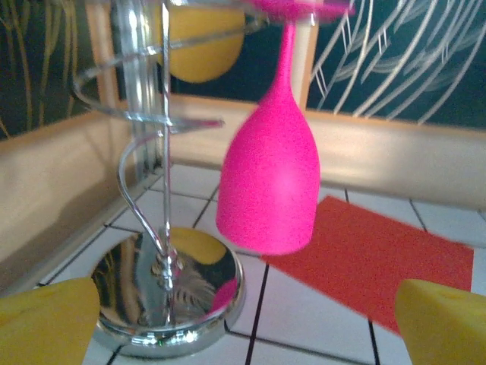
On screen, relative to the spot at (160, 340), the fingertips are higher.
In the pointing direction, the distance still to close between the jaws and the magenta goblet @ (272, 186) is 11.5 cm.
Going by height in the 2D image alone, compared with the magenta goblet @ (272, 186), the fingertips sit lower.
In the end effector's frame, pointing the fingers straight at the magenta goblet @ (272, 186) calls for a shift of 1.9 cm right and 2.1 cm down.
